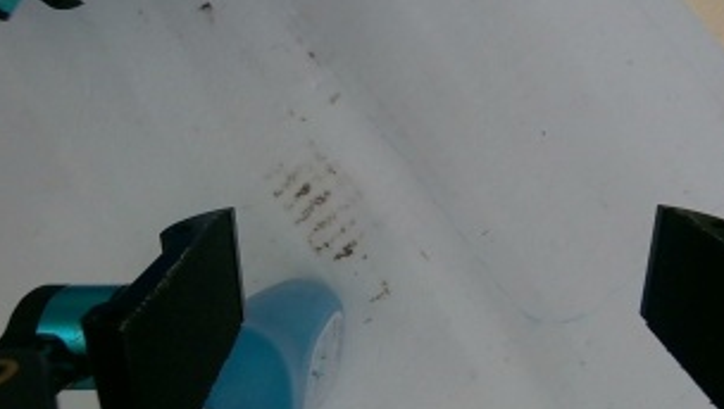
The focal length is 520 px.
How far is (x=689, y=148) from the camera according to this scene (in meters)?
0.308

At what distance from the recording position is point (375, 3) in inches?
12.98

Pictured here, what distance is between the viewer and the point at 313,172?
12.66 inches

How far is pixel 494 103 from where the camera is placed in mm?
318

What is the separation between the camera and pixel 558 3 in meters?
0.322

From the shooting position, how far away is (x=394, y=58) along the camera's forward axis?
0.325 metres

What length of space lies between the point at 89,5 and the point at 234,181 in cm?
15.1

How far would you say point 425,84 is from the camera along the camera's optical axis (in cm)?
32.2

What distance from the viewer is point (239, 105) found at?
0.329 m

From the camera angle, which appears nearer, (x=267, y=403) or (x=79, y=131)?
(x=267, y=403)

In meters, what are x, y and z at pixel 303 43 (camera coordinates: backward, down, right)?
(-0.330, -0.102, -0.037)

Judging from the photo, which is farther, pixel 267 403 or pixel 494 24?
pixel 494 24

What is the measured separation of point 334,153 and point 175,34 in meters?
0.129

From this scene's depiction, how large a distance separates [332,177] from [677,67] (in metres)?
0.227

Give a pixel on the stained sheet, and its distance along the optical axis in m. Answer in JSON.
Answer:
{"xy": [501, 158], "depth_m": 0.315}

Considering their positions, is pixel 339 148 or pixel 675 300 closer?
pixel 675 300

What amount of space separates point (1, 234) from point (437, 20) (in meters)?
0.304

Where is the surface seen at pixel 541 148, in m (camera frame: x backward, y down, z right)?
(-0.314, -0.035, 0.111)

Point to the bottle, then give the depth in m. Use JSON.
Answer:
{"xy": [263, 376], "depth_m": 0.153}
